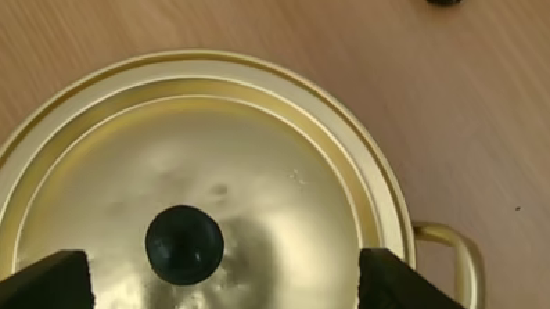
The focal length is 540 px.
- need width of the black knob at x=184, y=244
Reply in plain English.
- The width of the black knob at x=184, y=244 is 25 mm.
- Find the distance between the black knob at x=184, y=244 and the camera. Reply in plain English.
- From the lens, the black knob at x=184, y=244 is about 176 mm away.
